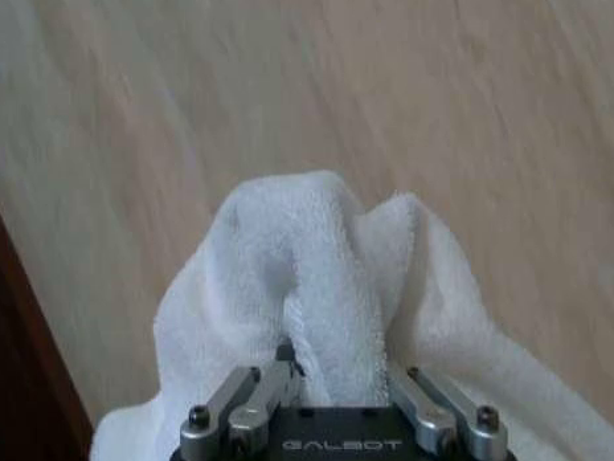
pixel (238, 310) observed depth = 7.3 inches
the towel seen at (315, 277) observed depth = 6.7 inches
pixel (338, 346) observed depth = 6.4 inches
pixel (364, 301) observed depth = 6.5 inches
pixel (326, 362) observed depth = 6.5 inches
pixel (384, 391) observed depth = 6.3 inches
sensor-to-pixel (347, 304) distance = 6.5 inches
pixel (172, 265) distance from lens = 10.2 inches
